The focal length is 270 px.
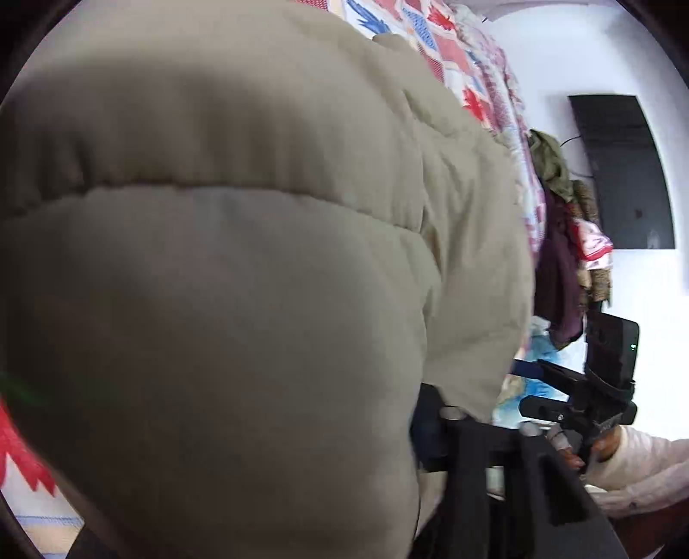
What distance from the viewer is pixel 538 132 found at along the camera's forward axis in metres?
0.602

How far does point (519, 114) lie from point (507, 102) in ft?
0.338

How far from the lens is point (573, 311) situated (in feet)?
1.891

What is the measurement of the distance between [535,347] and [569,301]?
291mm

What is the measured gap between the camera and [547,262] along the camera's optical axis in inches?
24.42

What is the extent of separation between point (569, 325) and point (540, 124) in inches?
37.72

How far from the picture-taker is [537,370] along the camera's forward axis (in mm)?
244

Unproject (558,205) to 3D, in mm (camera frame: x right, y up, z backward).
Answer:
(670, 280, -607)

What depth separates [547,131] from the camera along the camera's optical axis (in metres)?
0.808

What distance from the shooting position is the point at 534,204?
0.627 meters

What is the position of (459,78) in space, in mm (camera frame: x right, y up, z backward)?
(230, 444, -373)

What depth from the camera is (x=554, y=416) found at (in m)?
0.149

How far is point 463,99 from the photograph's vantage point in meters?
0.382

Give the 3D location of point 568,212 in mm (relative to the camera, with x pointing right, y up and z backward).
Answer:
(705, 259, -595)

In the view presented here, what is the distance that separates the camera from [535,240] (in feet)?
2.106
